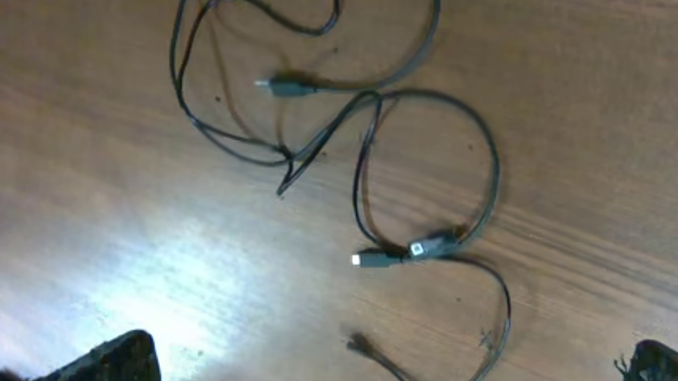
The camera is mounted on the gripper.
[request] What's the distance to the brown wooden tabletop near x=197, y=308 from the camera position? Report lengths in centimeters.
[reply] 48 centimetres
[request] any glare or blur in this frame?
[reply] Yes, there's a bright glare patch at the lower left and the image is a bit soft.
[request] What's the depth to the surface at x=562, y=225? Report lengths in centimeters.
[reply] 32 centimetres
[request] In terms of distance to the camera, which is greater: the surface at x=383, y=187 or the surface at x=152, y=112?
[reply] the surface at x=152, y=112
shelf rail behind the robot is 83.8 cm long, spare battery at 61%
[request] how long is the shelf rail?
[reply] 83.8 cm
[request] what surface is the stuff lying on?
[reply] a brown wood-grain surface
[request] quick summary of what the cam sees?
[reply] Dark cables with connectors lie loosely looped on a wood-grain surface, with dark gripper tips at the bottom corners.
